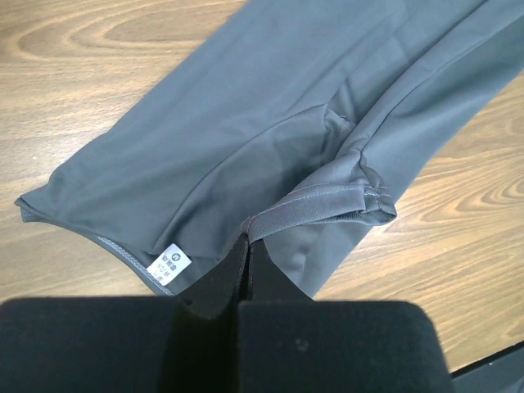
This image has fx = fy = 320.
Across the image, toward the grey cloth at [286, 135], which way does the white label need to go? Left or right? right
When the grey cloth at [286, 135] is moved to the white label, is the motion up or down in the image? down
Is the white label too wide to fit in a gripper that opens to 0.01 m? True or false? true
